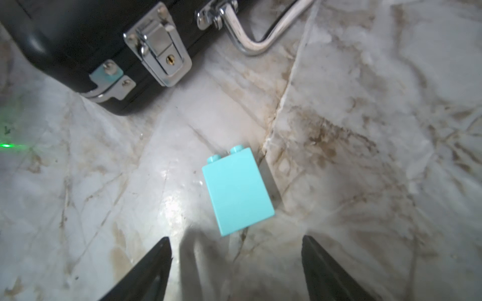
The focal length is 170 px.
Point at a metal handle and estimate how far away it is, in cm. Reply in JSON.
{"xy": [251, 47], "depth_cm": 12.3}
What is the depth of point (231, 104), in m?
0.13
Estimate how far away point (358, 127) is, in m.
0.11
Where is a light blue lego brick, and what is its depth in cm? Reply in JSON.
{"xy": [240, 198], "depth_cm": 9.7}
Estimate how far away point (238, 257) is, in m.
0.10
